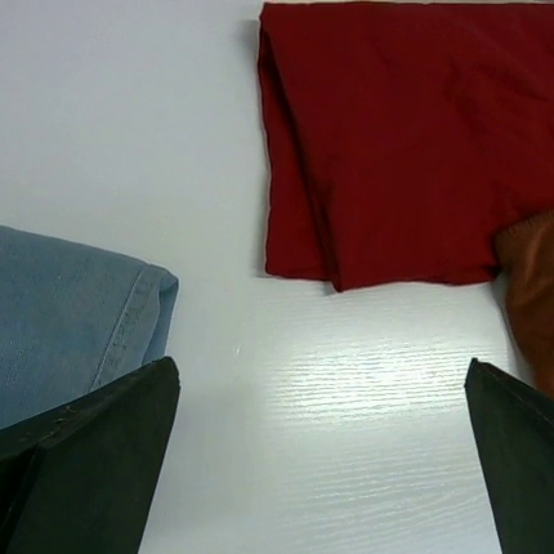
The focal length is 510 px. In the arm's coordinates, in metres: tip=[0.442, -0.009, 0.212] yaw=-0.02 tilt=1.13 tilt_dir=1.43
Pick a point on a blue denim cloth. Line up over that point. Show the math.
Blue denim cloth: pixel (39, 318)
Going straight down, the gripper lands at: (255, 407)
Gap right in the picture ≈ -0.126 m
Gap up in the picture ≈ 0.046 m
Picture right, in the arm's axes = (cos(yaw), sin(yaw)) = (cos(-0.02), sin(-0.02)) = (1.000, -0.020)
Picture up, in the arm's axes = (-sin(yaw), cos(yaw)) = (0.020, 1.000)
Move = gap right × picture right + gap up × picture up = -0.126 × (1.000, -0.020) + 0.046 × (0.020, 1.000) = (-0.125, 0.049) m
Target = tip + move = (0.442, -0.009) + (-0.125, 0.049) = (0.317, 0.040) m
Length of the move = √((-0.125)² + 0.049²) = 0.134 m
Lined up to begin with (within 0.02 m)? 0.134 ≥ 0.02, so no
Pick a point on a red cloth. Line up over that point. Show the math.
Red cloth: pixel (429, 125)
Going straight down, the gripper lands at: (255, 407)
Gap right in the picture ≈ 0.117 m
Gap up in the picture ≈ 0.205 m
Picture right, in the arm's axes = (cos(yaw), sin(yaw)) = (cos(-0.02), sin(-0.02)) = (1.000, -0.020)
Picture up, in the arm's axes = (-sin(yaw), cos(yaw)) = (0.020, 1.000)
Move = gap right × picture right + gap up × picture up = 0.117 × (1.000, -0.020) + 0.205 × (0.020, 1.000) = (0.121, 0.203) m
Target = tip + move = (0.442, -0.009) + (0.121, 0.203) = (0.563, 0.194) m
Length of the move = √(0.121² + 0.203²) = 0.236 m
Lined up to begin with (within 0.02 m)? 0.236 ≥ 0.02, so no
